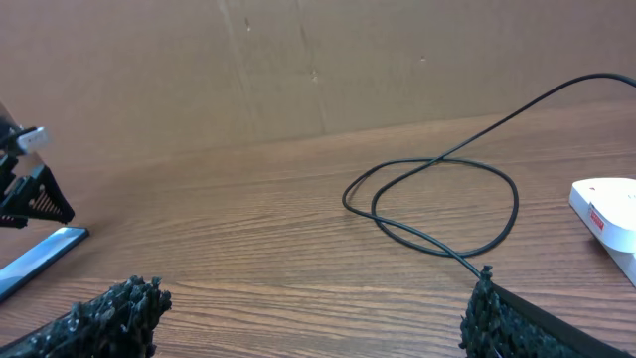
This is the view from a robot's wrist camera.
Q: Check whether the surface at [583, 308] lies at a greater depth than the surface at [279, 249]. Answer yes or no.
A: No
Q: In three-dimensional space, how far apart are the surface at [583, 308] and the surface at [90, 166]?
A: It's about 99.1 centimeters.
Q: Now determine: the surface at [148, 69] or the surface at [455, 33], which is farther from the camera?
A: The surface at [148, 69] is deeper.
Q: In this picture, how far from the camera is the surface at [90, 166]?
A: It's roughly 83.1 centimeters from the lens.
